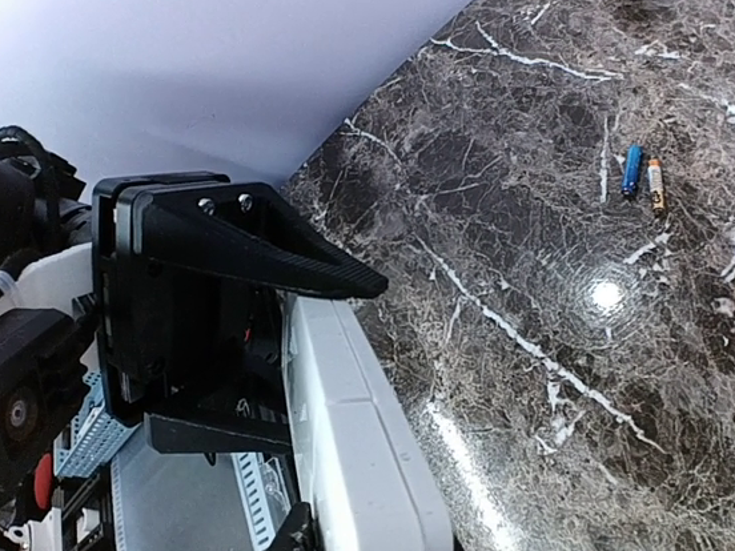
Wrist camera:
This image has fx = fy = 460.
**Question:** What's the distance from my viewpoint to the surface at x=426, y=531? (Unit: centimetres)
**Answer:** 6.2

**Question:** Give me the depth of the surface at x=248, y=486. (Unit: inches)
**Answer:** 17.2

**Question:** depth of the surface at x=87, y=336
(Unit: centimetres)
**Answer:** 14.0

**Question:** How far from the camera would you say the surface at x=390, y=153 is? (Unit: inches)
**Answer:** 19.9

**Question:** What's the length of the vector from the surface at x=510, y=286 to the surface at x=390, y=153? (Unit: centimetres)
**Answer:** 23.6

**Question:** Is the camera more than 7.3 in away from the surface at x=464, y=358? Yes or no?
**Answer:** yes

